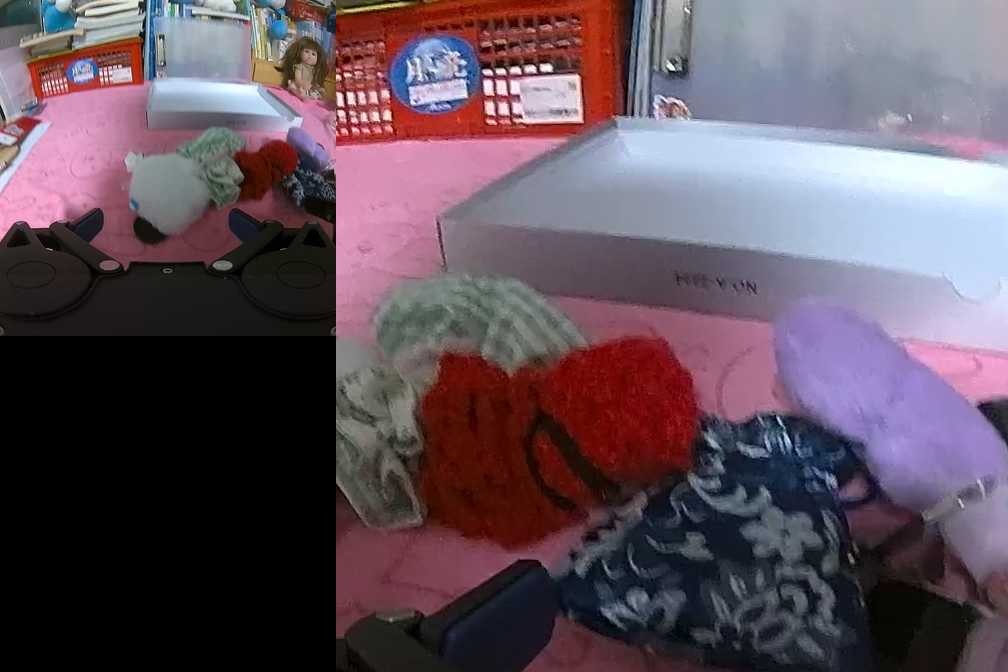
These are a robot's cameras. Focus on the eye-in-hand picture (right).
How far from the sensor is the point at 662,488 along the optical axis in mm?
192

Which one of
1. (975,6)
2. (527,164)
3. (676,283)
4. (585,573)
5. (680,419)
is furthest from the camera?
(975,6)

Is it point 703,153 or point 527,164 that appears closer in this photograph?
point 527,164

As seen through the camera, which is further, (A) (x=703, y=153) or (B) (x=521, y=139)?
(B) (x=521, y=139)

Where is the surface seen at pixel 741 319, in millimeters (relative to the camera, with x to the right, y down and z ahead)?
(31, -8, 329)

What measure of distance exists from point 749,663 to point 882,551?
5.2 cm

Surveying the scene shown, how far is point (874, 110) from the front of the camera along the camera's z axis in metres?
0.579

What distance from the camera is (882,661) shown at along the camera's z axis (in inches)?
6.46

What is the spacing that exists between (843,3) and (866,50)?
44mm

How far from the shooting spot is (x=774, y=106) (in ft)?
1.948

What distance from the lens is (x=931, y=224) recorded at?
16.57 inches

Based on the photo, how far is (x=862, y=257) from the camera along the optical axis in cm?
37.7

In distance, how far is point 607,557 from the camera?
6.70 inches

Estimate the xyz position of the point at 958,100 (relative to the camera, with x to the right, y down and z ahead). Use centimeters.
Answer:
(22.9, -19.8, 55.5)

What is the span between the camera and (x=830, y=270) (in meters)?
0.305

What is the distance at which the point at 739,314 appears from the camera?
32.8 cm

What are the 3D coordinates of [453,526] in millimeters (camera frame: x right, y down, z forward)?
(-69, 57, 218)

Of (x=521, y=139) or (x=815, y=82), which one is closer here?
(x=815, y=82)

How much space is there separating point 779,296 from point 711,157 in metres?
0.237

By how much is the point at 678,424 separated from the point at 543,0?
1.718 feet

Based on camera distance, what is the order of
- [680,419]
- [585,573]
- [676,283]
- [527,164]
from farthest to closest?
1. [527,164]
2. [676,283]
3. [680,419]
4. [585,573]

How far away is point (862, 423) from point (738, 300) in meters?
0.140

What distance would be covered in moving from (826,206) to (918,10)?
23.3 cm
